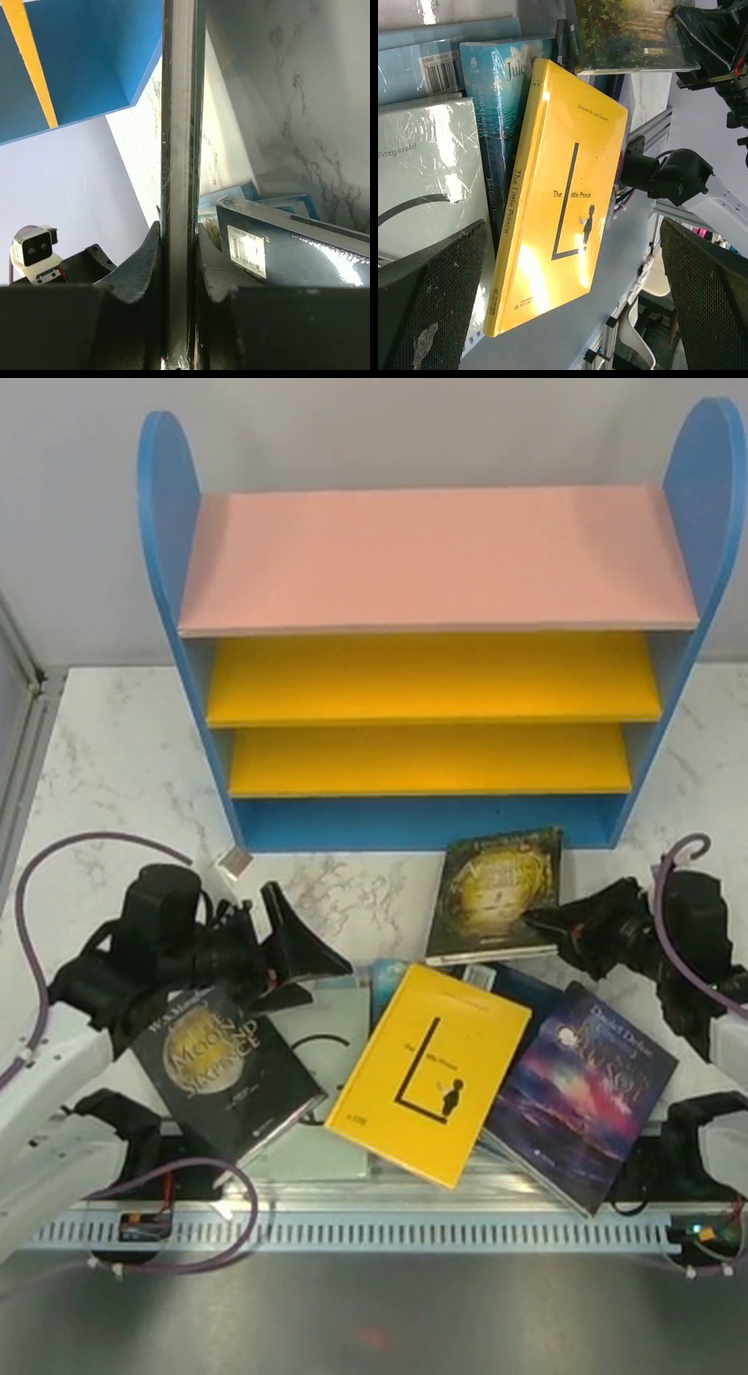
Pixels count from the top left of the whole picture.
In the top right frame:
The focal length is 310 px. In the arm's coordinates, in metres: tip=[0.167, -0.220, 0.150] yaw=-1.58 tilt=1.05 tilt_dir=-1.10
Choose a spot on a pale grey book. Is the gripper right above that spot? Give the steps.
Pale grey book: pixel (390, 182)
Going straight down, the gripper lands at: (435, 172)
Gap right in the picture ≈ -0.026 m
Gap up in the picture ≈ 0.003 m
Picture right, in the arm's axes = (cos(yaw), sin(yaw)) = (cos(-1.58), sin(-1.58)) = (-0.009, -1.000)
Picture up, in the arm's axes = (-sin(yaw), cos(yaw)) = (1.000, -0.009)
Move = gap right · picture right + gap up · picture up = -0.026 · (-0.009, -1.000) + 0.003 · (1.000, -0.009) = (0.003, 0.026) m
Goal = tip + move = (0.167, -0.220) + (0.003, 0.026) = (0.170, -0.194) m
Distance to move = √(0.003² + 0.026²) = 0.026 m
Lined up (within 0.02 m)? 0.026 ≥ 0.02, so no
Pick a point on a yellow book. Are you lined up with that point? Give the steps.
Yellow book: pixel (555, 197)
Going straight down, the gripper lands at: (435, 172)
Gap right in the picture ≈ 0.079 m
Gap up in the picture ≈ -0.046 m
Picture right, in the arm's axes = (cos(yaw), sin(yaw)) = (cos(-1.58), sin(-1.58)) = (-0.009, -1.000)
Picture up, in the arm's axes = (-sin(yaw), cos(yaw)) = (1.000, -0.009)
Move = gap right · picture right + gap up · picture up = 0.079 · (-0.009, -1.000) + (-0.046) · (1.000, -0.009) = (-0.047, -0.079) m
Goal = tip + move = (0.167, -0.220) + (-0.047, -0.079) = (0.120, -0.299) m
Distance to move = √((-0.047)² + (-0.079)²) = 0.092 m
Lined up (within 0.02 m)? 0.092 ≥ 0.02, so no
